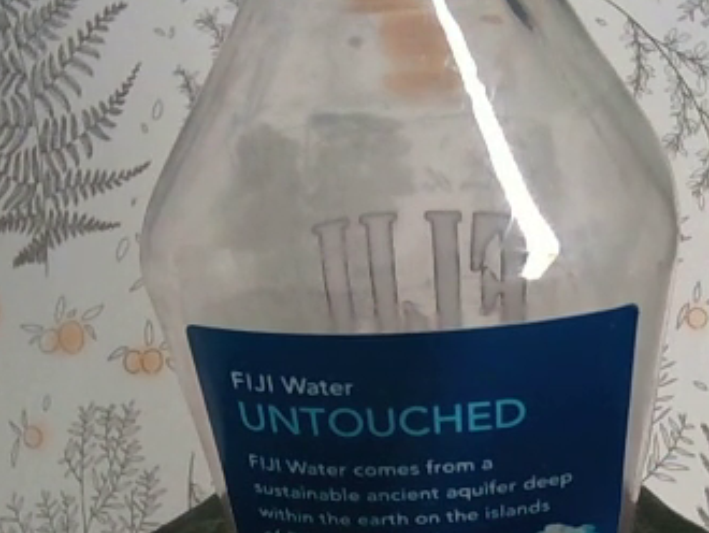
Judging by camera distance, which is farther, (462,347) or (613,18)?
(613,18)

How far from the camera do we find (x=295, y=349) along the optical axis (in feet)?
0.242

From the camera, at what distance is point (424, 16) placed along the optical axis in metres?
0.074

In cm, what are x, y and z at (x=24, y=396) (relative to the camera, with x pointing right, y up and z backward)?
(-13.3, -5.4, -35.2)

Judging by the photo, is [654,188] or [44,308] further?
[44,308]

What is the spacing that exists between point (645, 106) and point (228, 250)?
27.5 cm

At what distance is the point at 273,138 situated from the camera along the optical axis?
3.00 inches

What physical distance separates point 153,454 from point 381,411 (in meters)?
0.278

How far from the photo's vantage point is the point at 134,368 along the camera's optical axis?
0.343 m

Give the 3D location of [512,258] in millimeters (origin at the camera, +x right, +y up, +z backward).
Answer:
(14, 1, -71)

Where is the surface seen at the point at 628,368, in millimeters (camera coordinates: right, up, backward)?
(25, -9, -75)

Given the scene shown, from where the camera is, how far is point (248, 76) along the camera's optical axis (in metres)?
0.080

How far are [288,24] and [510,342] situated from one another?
34 mm

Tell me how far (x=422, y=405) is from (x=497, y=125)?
0.083 ft

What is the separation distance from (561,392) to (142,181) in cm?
30.8

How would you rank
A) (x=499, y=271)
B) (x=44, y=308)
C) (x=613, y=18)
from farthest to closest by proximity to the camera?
(x=44, y=308)
(x=613, y=18)
(x=499, y=271)

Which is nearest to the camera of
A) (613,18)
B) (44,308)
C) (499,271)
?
(499,271)

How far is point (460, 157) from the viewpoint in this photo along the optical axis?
0.239 ft

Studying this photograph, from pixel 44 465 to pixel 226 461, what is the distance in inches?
11.37

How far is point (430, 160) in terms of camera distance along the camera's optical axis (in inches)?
2.87

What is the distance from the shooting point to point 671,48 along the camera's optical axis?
319mm

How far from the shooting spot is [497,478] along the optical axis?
0.077 m
